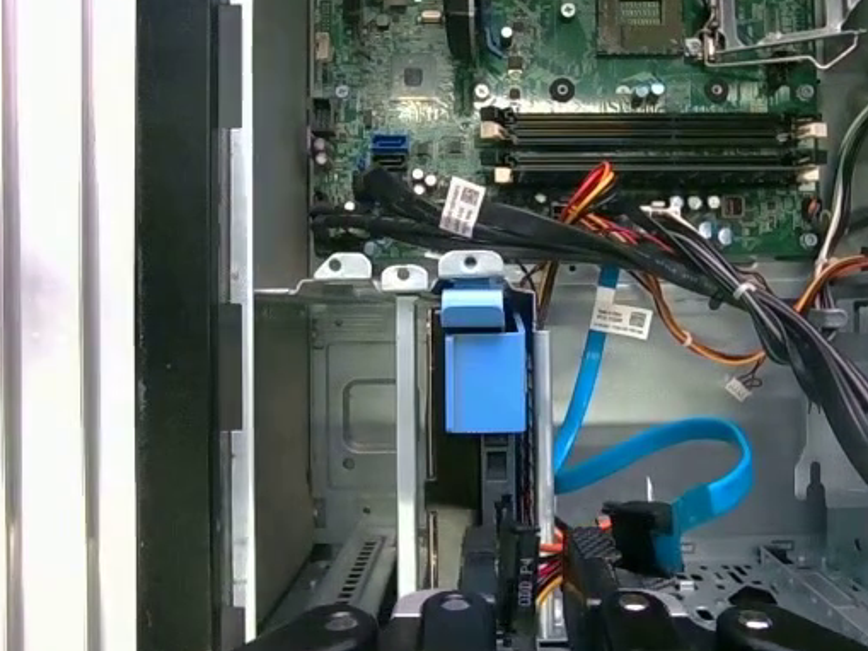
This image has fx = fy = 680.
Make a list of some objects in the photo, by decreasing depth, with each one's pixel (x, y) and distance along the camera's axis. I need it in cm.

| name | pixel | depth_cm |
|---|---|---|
| perforated metal bracket | [340, 266] | 18.2 |
| perforated metal bracket | [406, 278] | 18.2 |
| perforated metal bracket | [454, 265] | 18.1 |
| blue plastic latch | [485, 372] | 18.1 |
| blue plastic latch | [476, 305] | 17.4 |

